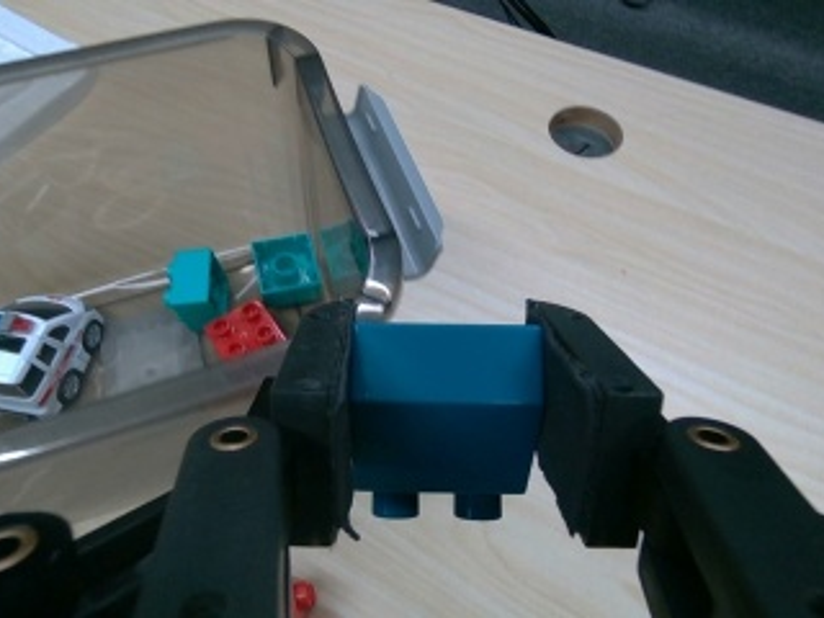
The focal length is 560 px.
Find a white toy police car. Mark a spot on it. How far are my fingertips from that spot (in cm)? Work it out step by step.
Where the fingertips would meet: at (437, 341), depth ≈ 11.2 cm
White toy police car: at (34, 343), depth ≈ 25.7 cm
Forward = object depth − fingertip depth = 25.7 − 11.2 = 14.5 cm
Right of the fingertips ≈ -17.4 cm
Down from the fingertips ≈ 1.0 cm
Distance = √(forward² + right² + down²) = √(14.5² + (-17.4)² + 1.0²) = 22.7 cm
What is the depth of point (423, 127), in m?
0.383
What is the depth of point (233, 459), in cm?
6.6
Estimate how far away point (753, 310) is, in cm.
31.1
